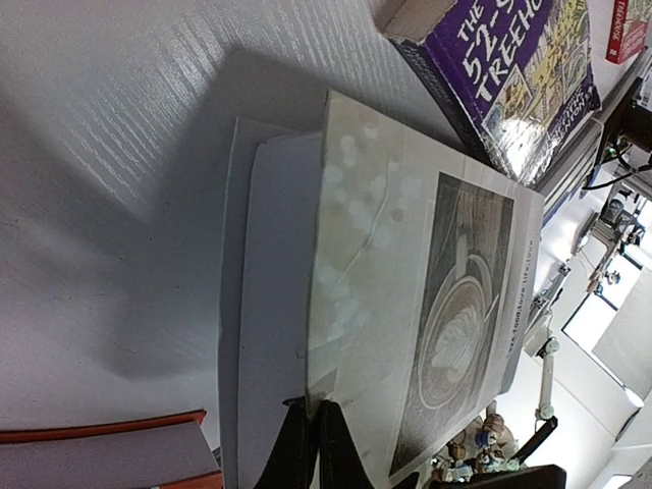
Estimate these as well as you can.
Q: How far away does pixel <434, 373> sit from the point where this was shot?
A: Around 125 millimetres.
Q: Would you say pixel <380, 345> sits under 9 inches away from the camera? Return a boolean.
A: True
